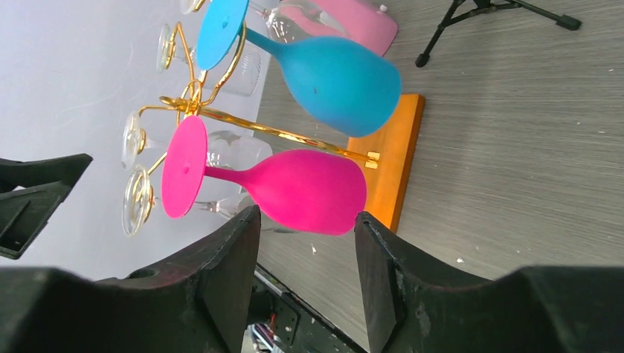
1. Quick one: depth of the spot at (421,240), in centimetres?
Somewhere near 45.5 cm.
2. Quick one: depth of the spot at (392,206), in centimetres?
Somewhere near 47.7 cm.
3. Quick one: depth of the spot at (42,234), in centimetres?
Somewhere near 66.5 cm.
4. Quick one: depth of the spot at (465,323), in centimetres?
Somewhere near 4.8 cm.
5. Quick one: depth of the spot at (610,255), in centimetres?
Somewhere near 30.7 cm.
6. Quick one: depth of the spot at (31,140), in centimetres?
Somewhere near 62.5 cm.
